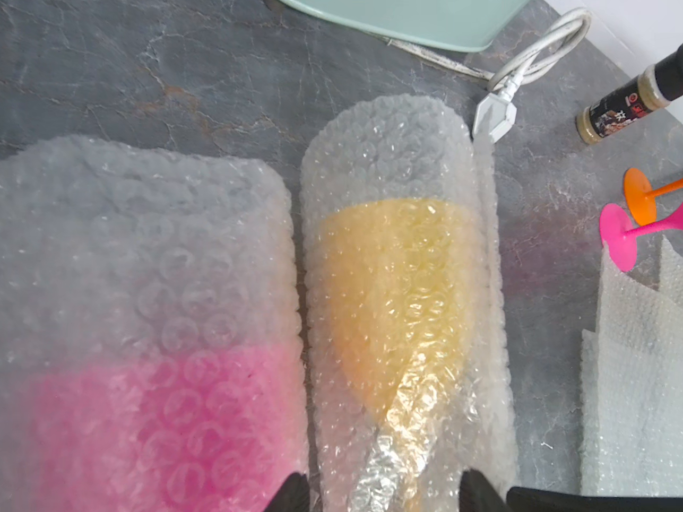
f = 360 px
The lateral offset of the bubble wrap tube at <398, 188> from the gripper fingertips is 0.7 cm to the right.
To aim directly at the bubble wrap tube at <398, 188>, the end effector must shift, in its own camera frame, up.
Only counting the approach direction, the bubble wrap tube at <398, 188> is forward of the fingertip plane by 9.8 cm.
